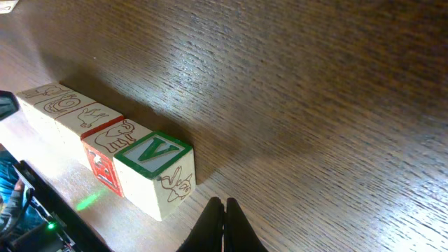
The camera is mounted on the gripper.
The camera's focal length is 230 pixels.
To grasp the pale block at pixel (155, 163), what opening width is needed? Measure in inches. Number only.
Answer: 1.7
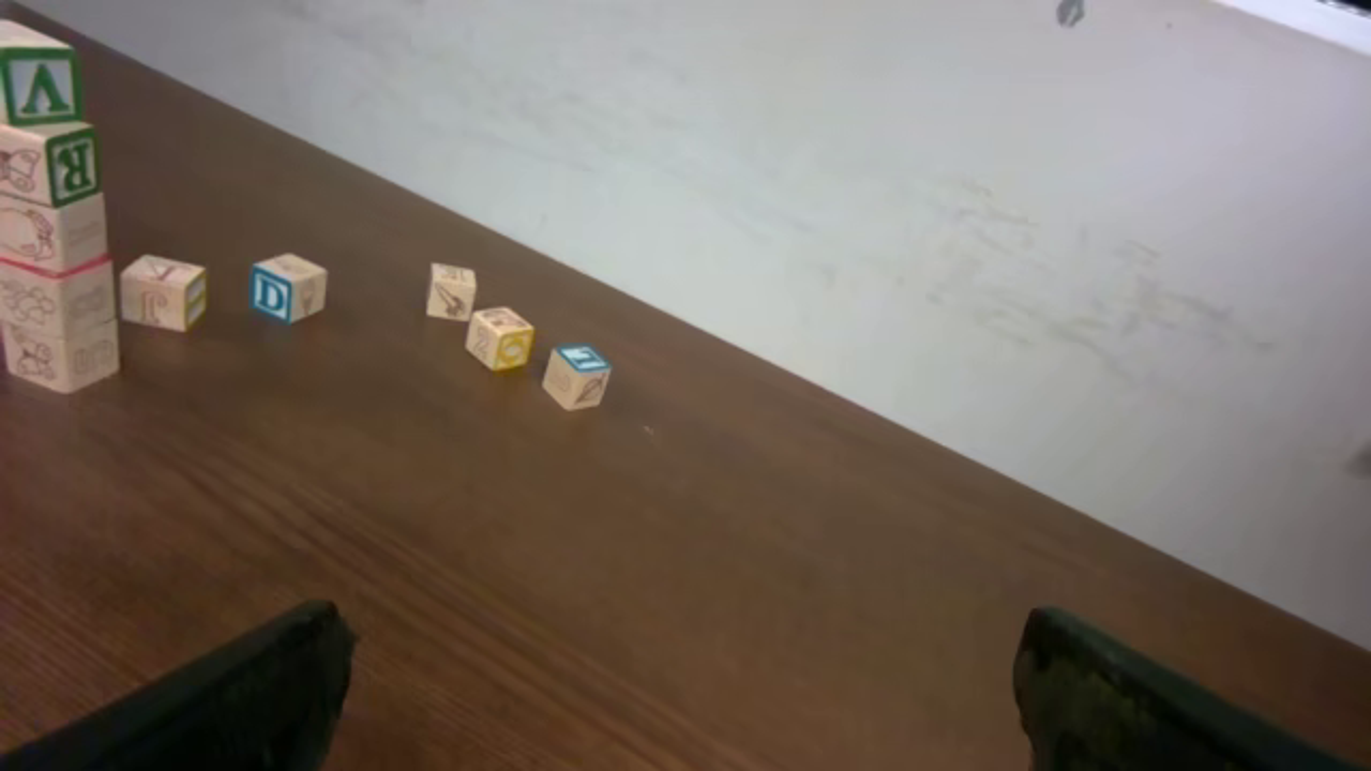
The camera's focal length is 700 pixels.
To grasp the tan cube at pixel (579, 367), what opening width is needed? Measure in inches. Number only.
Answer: 1.6
